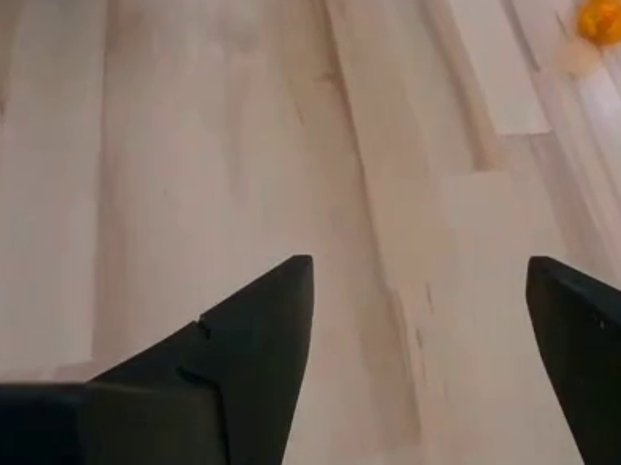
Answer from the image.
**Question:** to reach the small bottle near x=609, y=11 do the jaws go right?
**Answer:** Yes.

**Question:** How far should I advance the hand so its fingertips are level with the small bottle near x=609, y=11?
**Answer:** ~31.1cm.

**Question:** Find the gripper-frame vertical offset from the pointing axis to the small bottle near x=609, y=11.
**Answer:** 4.4cm up.

